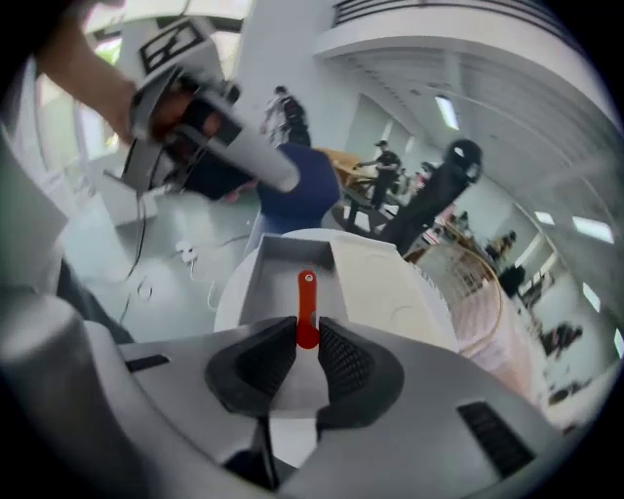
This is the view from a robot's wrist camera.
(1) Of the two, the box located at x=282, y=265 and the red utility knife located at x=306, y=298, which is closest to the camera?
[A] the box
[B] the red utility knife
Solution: B
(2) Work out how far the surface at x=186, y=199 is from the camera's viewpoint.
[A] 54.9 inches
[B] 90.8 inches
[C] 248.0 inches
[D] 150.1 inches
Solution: A
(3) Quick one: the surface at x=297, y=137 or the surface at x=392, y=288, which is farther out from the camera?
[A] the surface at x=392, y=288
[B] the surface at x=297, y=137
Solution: B
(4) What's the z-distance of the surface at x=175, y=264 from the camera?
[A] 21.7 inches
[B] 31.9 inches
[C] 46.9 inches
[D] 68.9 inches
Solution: B
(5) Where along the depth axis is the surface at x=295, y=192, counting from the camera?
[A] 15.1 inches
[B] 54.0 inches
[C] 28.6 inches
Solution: C
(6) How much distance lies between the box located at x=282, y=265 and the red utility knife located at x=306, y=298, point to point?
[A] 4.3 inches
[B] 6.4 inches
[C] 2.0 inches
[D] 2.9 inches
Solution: B
